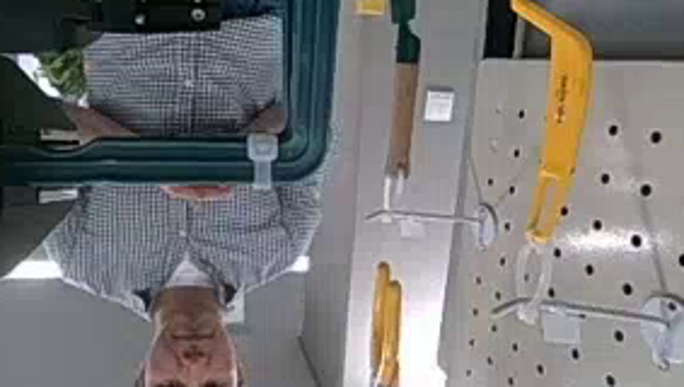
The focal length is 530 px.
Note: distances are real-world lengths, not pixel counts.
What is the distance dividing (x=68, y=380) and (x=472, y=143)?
2.712 metres

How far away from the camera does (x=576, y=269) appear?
0.351m

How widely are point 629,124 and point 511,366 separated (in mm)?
205

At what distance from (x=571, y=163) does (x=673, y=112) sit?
9.1 cm

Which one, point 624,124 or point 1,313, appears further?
point 1,313

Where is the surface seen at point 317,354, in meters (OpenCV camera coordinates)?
(-0.132, 0.826, 2.728)

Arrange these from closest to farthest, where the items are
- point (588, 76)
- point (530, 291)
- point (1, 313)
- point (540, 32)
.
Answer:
point (588, 76)
point (530, 291)
point (540, 32)
point (1, 313)

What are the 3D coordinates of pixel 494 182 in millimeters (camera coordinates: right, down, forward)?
(120, -9, 433)

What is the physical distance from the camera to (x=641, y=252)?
0.303m

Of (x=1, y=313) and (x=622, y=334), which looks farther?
(x=1, y=313)

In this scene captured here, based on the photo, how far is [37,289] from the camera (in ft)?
9.603

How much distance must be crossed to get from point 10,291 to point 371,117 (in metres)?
2.414

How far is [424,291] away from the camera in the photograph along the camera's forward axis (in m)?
2.078

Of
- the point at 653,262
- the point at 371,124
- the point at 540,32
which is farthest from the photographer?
the point at 371,124

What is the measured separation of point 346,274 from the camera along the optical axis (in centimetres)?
220.5

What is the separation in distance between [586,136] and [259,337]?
114.04 inches

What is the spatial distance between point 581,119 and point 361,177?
5.793 ft

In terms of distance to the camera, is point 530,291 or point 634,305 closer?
point 634,305

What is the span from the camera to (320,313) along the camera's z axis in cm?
264.4

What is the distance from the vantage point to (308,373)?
9.179 feet

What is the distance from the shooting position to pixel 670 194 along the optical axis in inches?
11.23

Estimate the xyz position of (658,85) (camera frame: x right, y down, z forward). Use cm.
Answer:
(16.5, -5.7, 29.0)

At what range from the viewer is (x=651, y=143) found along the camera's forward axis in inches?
11.63
